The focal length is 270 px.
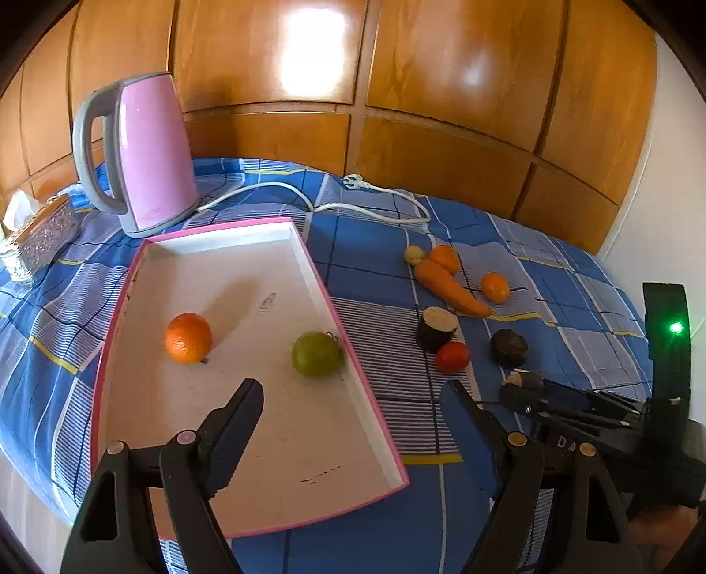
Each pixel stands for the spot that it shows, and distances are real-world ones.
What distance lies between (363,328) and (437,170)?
40.1cm

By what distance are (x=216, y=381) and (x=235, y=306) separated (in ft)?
0.26

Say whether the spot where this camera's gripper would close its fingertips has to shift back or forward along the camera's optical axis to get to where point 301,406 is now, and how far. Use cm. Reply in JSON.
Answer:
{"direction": "forward", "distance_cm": 4.6}

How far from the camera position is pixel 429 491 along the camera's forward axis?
141 mm

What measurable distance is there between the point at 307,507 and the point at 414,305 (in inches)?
8.28

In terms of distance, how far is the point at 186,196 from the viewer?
1.078 feet

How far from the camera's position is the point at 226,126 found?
1.306 feet

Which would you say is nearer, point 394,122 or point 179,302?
point 179,302

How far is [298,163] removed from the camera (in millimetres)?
463

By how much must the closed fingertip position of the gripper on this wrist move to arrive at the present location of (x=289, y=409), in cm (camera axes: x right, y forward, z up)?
(-4.1, 4.2, -3.5)

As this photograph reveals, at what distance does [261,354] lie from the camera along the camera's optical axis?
20.1cm

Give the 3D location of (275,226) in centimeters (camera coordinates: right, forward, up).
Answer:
(-8.8, 29.9, 9.4)

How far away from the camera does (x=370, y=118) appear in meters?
0.40

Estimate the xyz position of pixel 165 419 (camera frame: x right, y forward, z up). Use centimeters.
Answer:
(-13.0, 14.6, -7.9)

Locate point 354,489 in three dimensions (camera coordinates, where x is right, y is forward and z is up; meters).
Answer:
(0.003, 0.138, -0.110)

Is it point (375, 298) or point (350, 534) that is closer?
point (350, 534)

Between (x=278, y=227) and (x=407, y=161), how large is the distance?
1.020ft

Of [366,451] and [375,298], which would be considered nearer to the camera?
[366,451]

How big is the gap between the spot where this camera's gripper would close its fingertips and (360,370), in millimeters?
44

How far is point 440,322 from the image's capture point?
0.22 meters

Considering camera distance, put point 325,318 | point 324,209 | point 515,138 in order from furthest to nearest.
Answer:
point 515,138 > point 324,209 > point 325,318

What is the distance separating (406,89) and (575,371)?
503mm

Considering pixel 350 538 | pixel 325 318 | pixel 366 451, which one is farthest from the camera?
pixel 325 318

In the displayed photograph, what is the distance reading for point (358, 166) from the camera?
47.1 cm

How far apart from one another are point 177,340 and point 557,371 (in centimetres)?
35.1

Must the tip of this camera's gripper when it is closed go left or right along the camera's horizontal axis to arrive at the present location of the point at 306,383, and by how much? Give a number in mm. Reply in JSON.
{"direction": "left", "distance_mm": 31}

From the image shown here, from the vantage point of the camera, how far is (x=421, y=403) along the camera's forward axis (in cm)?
19.0
